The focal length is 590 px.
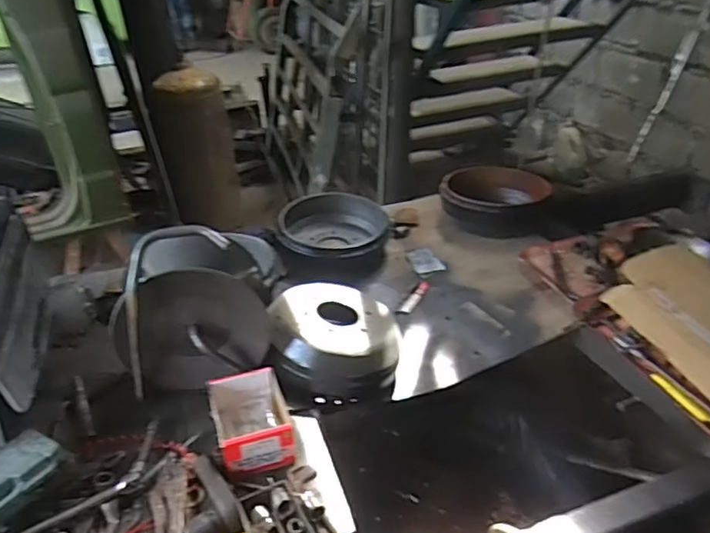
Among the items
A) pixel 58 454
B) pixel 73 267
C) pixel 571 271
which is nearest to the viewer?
pixel 58 454

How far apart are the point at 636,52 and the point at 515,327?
174.2cm

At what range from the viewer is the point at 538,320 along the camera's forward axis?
1311mm

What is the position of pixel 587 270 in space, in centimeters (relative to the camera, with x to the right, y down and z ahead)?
(53.9, 1.0, 139.3)

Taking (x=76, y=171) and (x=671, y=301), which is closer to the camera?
(x=671, y=301)

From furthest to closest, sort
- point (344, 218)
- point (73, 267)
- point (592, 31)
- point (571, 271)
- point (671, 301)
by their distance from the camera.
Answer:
1. point (592, 31)
2. point (73, 267)
3. point (344, 218)
4. point (571, 271)
5. point (671, 301)

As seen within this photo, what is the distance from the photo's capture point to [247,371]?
1.063 m

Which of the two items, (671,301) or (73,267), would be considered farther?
(73,267)

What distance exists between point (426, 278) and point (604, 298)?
46.7cm

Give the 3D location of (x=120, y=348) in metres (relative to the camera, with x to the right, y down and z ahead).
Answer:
(-0.408, 0.142, 0.993)

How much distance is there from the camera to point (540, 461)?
4.532 ft

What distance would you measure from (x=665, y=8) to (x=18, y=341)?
244.3 cm

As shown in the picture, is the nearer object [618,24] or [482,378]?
[482,378]

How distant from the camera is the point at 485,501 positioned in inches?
62.78

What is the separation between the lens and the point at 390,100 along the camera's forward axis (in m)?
2.217

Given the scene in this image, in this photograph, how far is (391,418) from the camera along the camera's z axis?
169.8cm

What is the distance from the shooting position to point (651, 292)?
3.582 feet

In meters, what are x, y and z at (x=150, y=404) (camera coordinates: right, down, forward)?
(-0.388, 0.262, 1.081)

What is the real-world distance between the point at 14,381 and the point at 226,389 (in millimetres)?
351

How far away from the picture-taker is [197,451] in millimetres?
1005

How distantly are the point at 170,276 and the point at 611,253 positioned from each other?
992 millimetres

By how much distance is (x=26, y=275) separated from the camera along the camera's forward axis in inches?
44.78

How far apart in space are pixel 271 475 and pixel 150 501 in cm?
19.5
